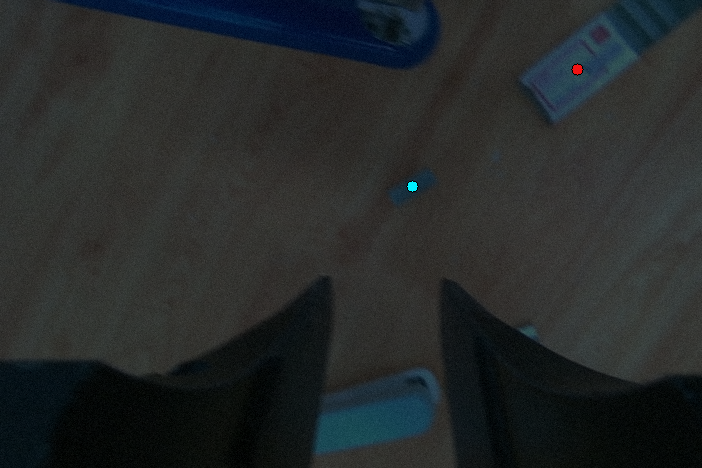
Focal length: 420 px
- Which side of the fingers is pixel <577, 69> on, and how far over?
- Right by 5.0 inches.
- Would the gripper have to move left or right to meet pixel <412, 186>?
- Right.
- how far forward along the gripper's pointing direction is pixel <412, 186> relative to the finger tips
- 5.6 inches.
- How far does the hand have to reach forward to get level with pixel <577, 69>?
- 7.1 inches.
